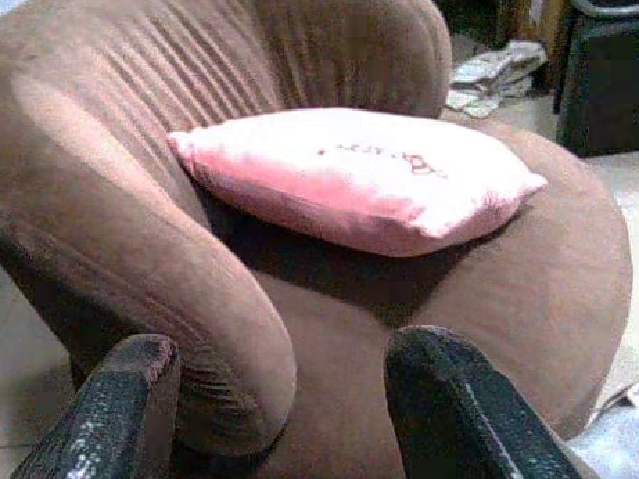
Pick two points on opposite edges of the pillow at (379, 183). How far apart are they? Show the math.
Real span ≈ 40.7 cm
Edges: (178, 155), (519, 203)
Apparent span = √((519 - 178)² + (203 - 155)²) = 344 px
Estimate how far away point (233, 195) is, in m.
0.696
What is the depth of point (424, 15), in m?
0.889
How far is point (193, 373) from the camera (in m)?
0.456
